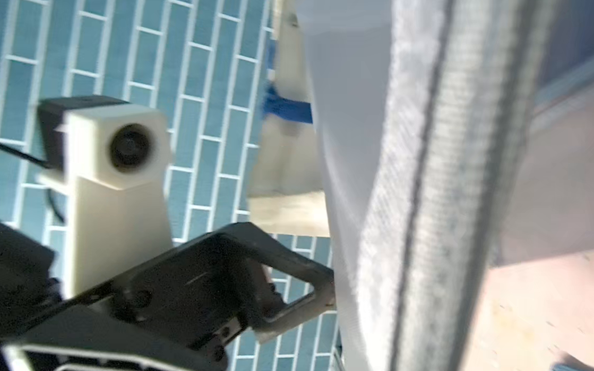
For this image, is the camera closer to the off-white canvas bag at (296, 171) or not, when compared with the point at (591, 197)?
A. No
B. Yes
A.
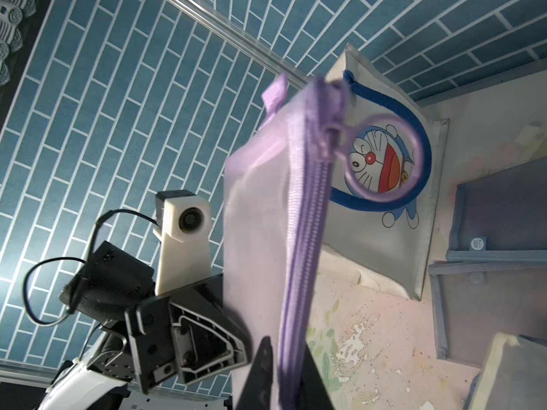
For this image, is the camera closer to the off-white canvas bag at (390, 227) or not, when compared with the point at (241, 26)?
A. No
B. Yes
B.
